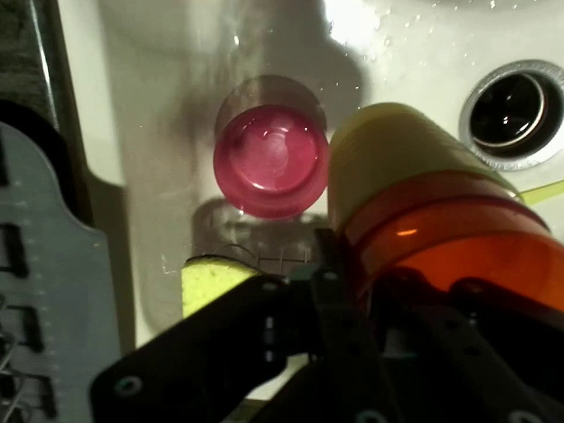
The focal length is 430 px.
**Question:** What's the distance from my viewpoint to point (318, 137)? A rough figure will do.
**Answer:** roughly 462 millimeters

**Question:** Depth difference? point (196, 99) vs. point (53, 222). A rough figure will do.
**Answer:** roughly 183 millimeters

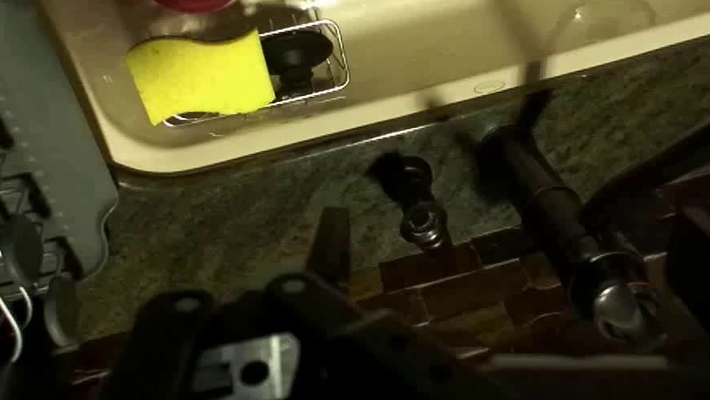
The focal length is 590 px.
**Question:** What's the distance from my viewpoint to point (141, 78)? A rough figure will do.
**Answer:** roughly 530 millimeters

